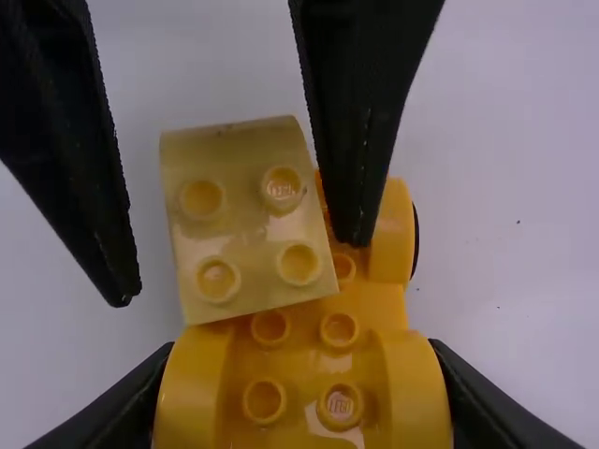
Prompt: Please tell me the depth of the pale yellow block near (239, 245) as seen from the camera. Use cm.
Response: 7.6 cm

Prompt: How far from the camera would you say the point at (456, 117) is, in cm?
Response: 16.0 cm

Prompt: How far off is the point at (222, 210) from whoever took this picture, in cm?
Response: 7.6 cm

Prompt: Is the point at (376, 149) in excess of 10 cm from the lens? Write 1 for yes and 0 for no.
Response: 0

